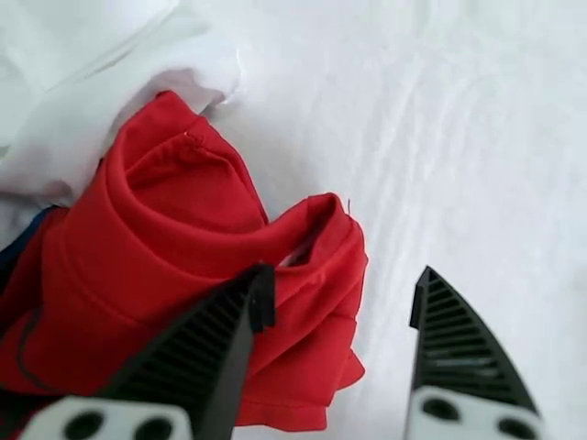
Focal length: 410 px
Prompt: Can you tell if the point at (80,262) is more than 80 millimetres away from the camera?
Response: yep

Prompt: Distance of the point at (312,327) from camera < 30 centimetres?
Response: yep

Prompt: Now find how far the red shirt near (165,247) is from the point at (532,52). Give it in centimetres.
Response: 15.6 centimetres

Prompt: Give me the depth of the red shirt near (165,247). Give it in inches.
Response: 4.3 inches

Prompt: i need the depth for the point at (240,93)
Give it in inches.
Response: 7.1 inches

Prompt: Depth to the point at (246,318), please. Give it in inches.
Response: 4.3 inches

